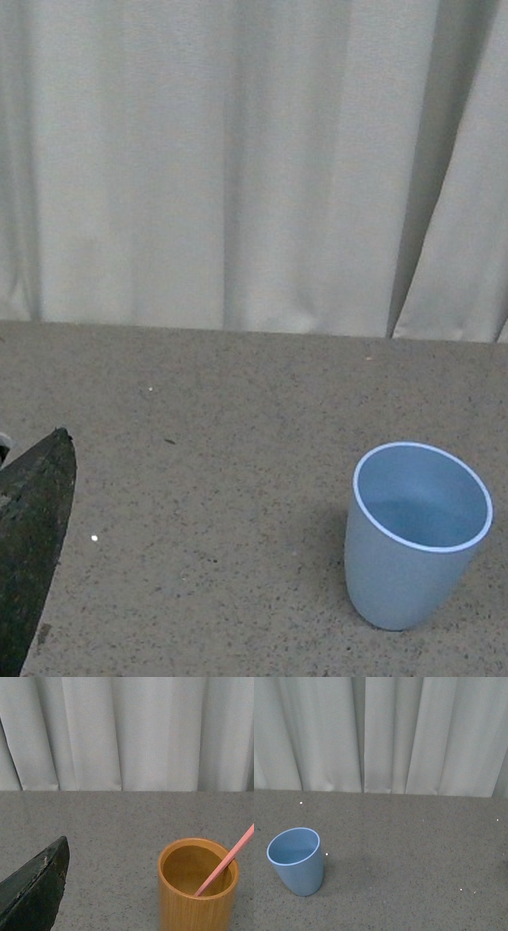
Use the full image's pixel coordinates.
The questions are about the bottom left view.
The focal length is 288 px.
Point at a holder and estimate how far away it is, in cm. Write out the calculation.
Position in the image: (194, 920)
Endpoints: (159, 893), (234, 893)
Size in pixels = 234 − 159 = 75 px
True size ≈ 7.1 cm
Depth = focal length × true size ÷ size in pixels = 288 × 7.1 ÷ 75 = 27.3 cm
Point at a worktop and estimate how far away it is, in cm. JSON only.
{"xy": [70, 819], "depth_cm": 55.1}
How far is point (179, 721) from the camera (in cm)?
55.8
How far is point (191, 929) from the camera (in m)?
0.274
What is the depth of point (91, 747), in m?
0.579
